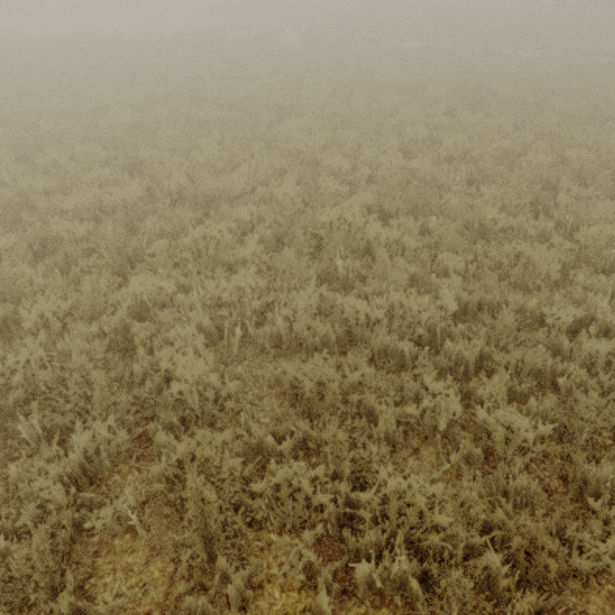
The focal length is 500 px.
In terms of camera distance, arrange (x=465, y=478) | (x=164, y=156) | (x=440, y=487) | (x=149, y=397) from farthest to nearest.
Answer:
1. (x=164, y=156)
2. (x=149, y=397)
3. (x=465, y=478)
4. (x=440, y=487)

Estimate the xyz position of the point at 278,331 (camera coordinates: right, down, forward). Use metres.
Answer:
(-0.30, 0.22, 5.59)

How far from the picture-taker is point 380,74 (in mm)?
17160

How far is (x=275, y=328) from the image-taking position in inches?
217

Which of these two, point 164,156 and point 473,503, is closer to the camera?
point 473,503

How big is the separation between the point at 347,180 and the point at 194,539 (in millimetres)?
6634

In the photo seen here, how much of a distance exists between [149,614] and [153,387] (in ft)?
5.98

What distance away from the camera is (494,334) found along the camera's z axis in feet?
17.6

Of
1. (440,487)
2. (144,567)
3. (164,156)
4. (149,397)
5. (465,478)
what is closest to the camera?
(440,487)

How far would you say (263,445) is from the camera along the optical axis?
4437mm

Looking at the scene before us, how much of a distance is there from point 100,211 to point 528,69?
626 inches

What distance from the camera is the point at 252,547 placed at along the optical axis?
3936 millimetres

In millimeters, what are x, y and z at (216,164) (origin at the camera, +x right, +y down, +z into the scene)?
(-1688, -2704, 9095)

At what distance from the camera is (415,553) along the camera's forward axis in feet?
12.7

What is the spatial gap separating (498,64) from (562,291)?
16.2m

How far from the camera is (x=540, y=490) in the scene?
398 cm

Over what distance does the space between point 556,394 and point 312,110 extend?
30.6ft

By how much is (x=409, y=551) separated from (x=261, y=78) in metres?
14.8

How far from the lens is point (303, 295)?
542cm

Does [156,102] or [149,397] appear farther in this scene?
[156,102]

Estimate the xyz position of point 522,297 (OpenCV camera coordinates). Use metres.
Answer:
(2.47, -0.15, 5.67)
